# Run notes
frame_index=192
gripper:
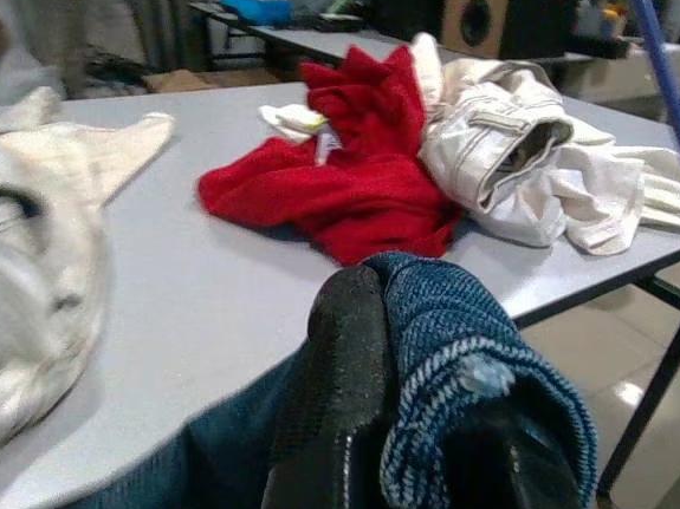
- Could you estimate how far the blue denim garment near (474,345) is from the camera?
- The scene depth at the blue denim garment near (474,345) is 5.8 cm.
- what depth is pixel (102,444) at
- Pixel (102,444) lies at roughly 22.6 cm from the camera.
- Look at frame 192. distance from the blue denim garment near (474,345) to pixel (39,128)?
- The actual distance between the blue denim garment near (474,345) and pixel (39,128) is close to 55.5 cm.
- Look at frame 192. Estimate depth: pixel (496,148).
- From where the picture was taken, pixel (496,148) is about 35.2 cm away.
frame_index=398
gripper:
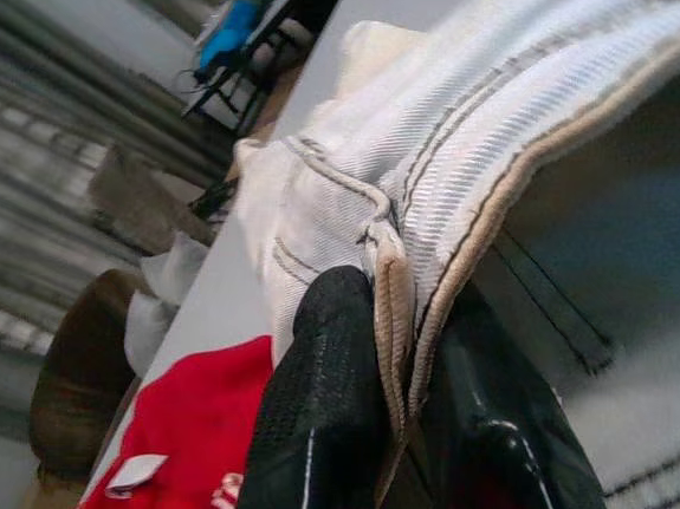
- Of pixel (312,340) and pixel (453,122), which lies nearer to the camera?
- Looking at pixel (312,340) and pixel (453,122), the camera sits closer to pixel (312,340).
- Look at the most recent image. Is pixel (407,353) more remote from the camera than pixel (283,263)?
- No
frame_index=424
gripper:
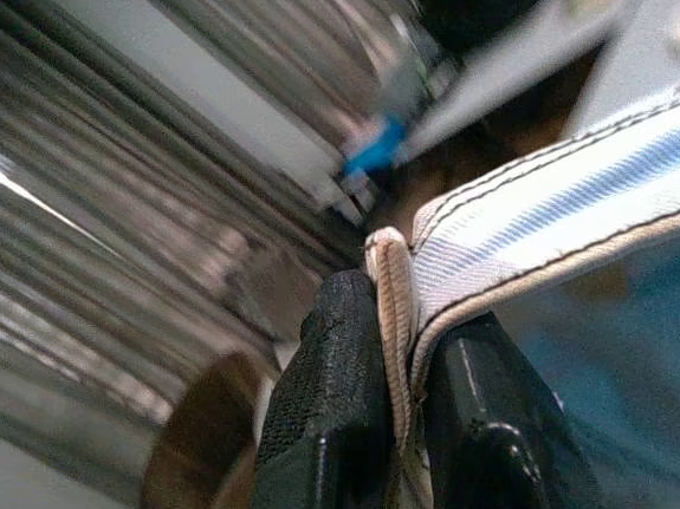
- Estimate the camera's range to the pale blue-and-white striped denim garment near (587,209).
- The distance from the camera to the pale blue-and-white striped denim garment near (587,209) is 7.8 cm.
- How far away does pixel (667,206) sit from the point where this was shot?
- The depth of pixel (667,206) is 7.2 cm.
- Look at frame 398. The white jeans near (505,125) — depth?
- The scene depth at the white jeans near (505,125) is 6.9 cm.
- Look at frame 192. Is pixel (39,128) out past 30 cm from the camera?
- Yes
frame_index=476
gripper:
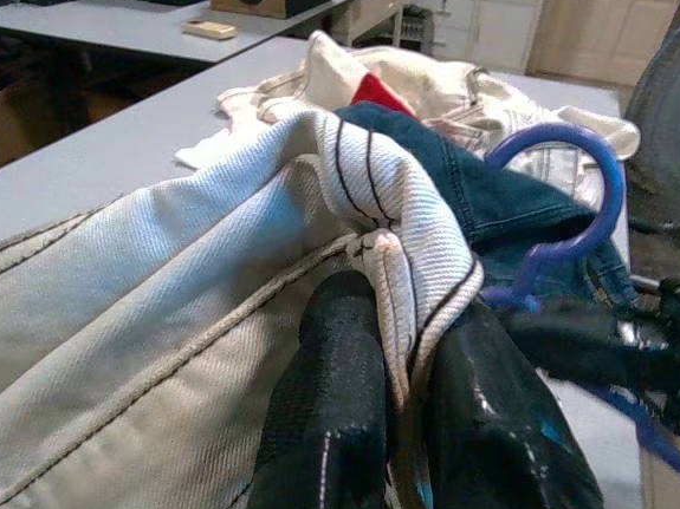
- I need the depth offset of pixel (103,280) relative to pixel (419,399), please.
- Along the optical axis, pixel (103,280) lies beyond pixel (419,399) by 2.9 cm.
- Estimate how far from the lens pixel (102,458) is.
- Pixel (102,458) has a depth from the camera of 9.5 cm.
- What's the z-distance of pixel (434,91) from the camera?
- Pixel (434,91) has a depth from the camera of 54.5 cm.
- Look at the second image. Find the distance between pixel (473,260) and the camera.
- In camera coordinates, pixel (473,260) has a depth of 6.6 cm.
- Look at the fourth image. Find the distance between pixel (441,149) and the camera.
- Pixel (441,149) lies at roughly 41.6 cm from the camera.
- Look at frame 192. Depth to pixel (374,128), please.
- Pixel (374,128) has a depth from the camera of 43.1 cm.
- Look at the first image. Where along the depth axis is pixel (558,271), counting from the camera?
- Along the camera's viewing axis, pixel (558,271) is 37.0 cm out.
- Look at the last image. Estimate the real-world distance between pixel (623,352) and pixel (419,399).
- The actual distance between pixel (623,352) and pixel (419,399) is close to 14.7 cm.
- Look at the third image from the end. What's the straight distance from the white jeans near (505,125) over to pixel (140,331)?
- The real-world distance between the white jeans near (505,125) and pixel (140,331) is approximately 109.9 cm.
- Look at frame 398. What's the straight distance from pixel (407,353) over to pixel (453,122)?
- Pixel (407,353) and pixel (453,122) sit about 4.6 cm from each other.
